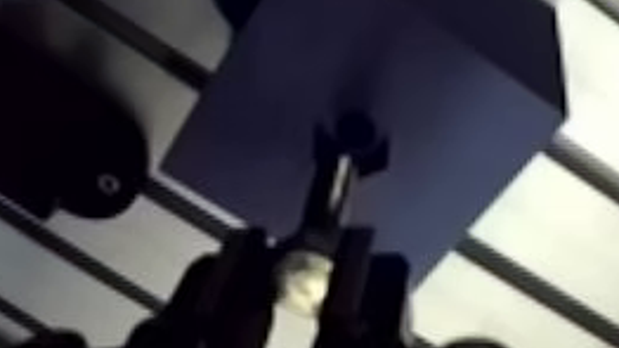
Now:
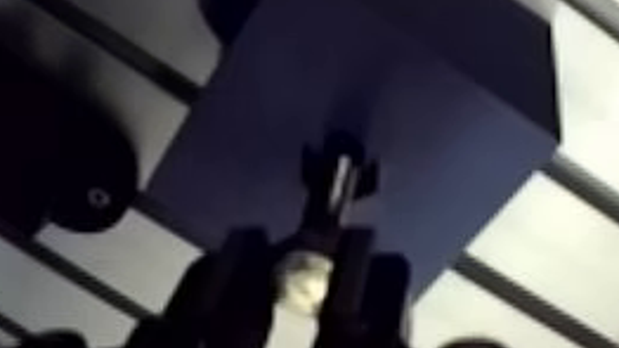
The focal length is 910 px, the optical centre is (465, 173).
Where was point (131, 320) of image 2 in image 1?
[135, 310]
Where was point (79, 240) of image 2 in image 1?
[88, 226]
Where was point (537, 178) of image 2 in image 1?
[539, 160]
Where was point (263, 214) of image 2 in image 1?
[271, 197]
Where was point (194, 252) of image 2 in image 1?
[202, 239]
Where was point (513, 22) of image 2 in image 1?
[518, 5]
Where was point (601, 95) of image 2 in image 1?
[604, 78]
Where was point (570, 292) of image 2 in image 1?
[575, 275]
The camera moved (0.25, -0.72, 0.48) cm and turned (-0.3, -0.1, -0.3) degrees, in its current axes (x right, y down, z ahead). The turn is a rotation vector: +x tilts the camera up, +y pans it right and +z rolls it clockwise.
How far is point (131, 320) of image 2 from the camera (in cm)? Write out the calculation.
In image 1: (135, 310)
Lens distortion: too large to triangulate
Estimated depth ≈ 33.7 cm
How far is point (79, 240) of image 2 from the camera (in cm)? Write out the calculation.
In image 1: (88, 226)
Lens distortion: too large to triangulate
Estimated depth ≈ 31.8 cm
